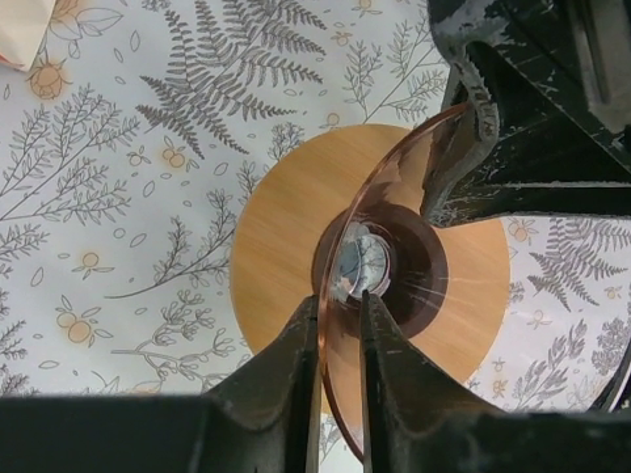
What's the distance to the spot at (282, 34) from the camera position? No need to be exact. Depth: 34 cm.
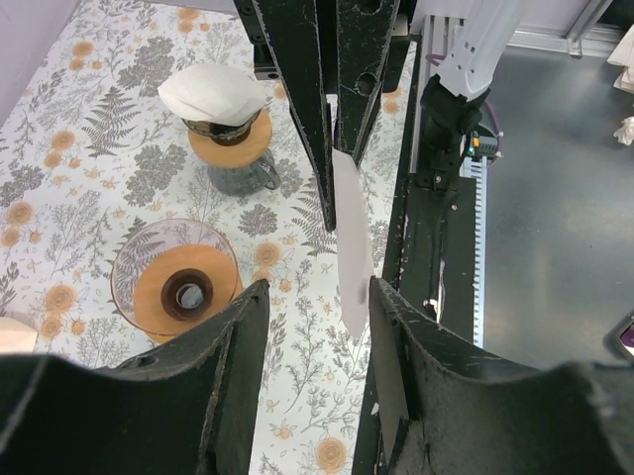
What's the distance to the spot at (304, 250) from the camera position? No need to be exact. Depth: 60 cm.
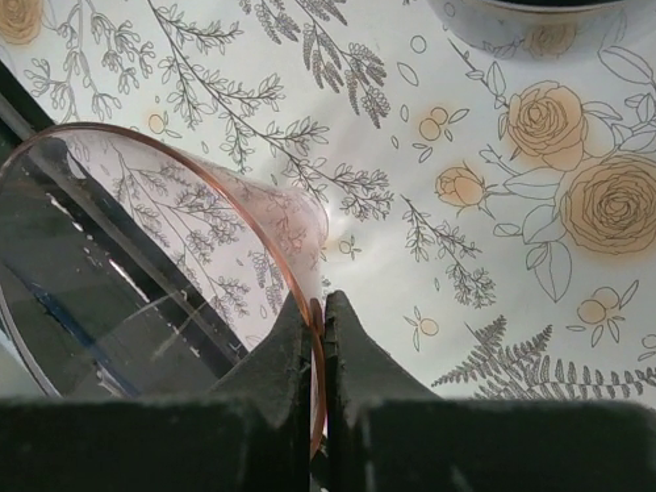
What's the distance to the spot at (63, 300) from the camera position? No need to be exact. Depth: 17 cm.
